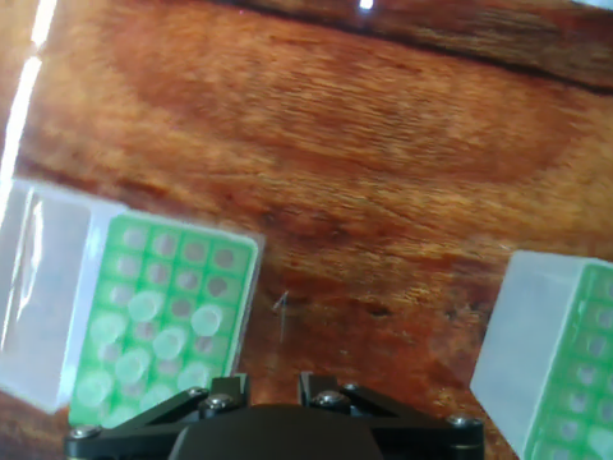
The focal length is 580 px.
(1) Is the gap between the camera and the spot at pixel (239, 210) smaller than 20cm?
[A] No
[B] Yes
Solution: A
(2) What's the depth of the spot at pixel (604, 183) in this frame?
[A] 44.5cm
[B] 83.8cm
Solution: A
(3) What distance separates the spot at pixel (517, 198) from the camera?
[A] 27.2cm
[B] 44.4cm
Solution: B
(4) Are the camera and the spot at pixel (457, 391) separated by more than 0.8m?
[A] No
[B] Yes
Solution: A
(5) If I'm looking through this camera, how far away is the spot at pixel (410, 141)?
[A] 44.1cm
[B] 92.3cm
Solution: A
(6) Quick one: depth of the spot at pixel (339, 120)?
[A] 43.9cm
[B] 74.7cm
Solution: A
